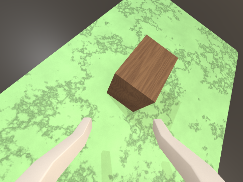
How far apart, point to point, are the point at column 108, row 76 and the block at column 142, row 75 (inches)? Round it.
About 4 in, straight-line.
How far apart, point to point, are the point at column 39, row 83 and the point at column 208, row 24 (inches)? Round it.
About 22 in, straight-line.
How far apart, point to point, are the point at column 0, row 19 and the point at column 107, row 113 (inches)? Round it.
About 11 in, straight-line.
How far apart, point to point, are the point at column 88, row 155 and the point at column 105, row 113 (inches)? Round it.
About 3 in, straight-line.
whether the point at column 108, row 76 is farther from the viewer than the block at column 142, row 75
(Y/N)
Y
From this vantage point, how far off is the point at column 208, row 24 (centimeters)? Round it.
Somewhere near 40 cm.
